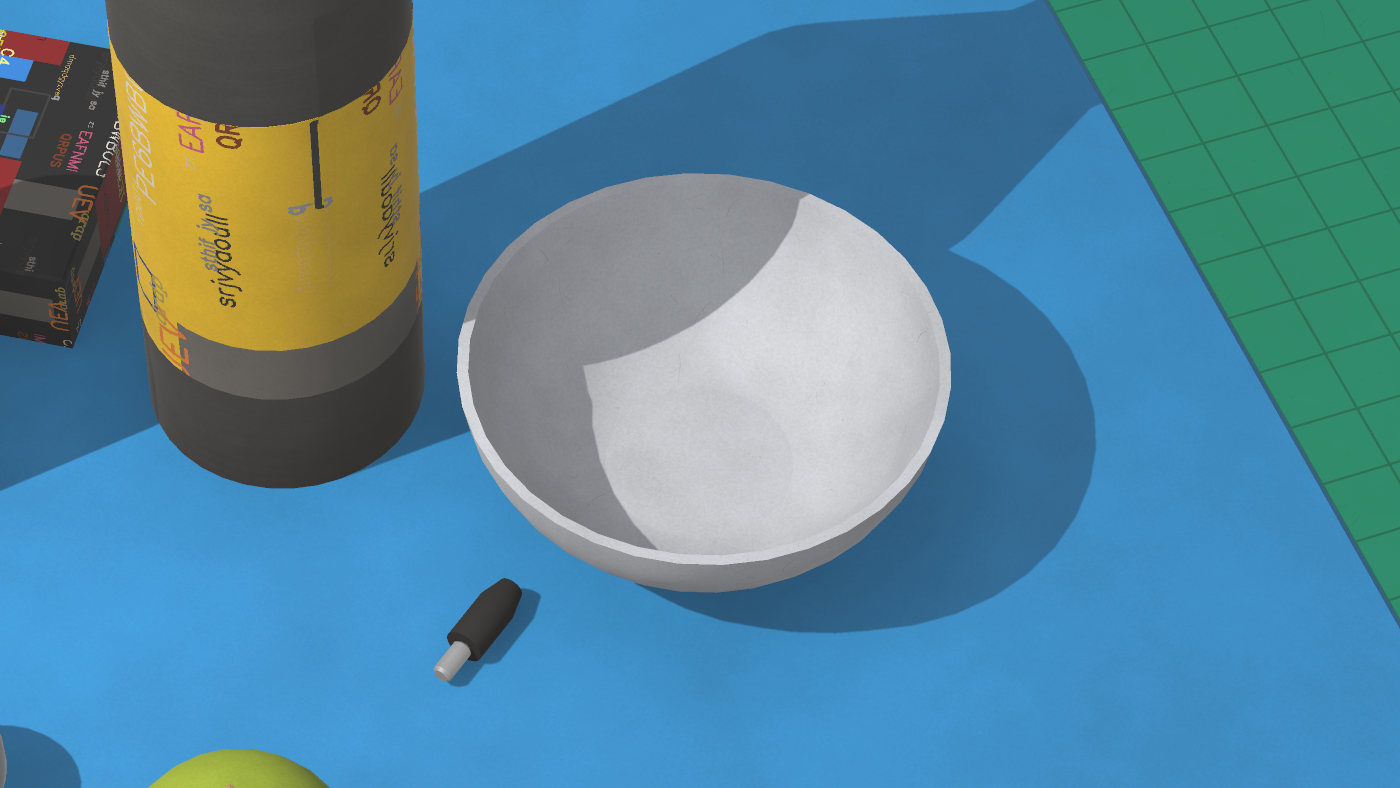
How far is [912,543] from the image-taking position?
1.203m

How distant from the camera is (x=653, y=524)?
119.9cm

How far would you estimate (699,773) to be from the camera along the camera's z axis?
3.794 ft

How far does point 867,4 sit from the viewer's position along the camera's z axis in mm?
1322

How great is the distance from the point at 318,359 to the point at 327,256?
4.1cm

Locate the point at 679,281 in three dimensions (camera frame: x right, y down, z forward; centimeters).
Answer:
(-0.6, -3.1, 123.1)

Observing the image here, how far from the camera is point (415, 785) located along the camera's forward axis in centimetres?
115.2

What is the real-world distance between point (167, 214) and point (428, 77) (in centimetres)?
18.6

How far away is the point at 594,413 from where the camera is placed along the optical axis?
1220 millimetres

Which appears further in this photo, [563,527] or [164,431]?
[164,431]

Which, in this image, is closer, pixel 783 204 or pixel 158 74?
pixel 158 74

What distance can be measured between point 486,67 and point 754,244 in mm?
122

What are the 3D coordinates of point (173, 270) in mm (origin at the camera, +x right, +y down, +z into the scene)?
(-136, -32, 1146)

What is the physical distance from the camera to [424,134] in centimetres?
128.6

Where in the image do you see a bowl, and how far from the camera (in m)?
(703, 380), 1.229 m

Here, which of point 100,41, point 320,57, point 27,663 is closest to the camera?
point 320,57

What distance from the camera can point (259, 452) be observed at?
119.5 centimetres

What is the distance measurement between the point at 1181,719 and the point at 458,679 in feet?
0.625
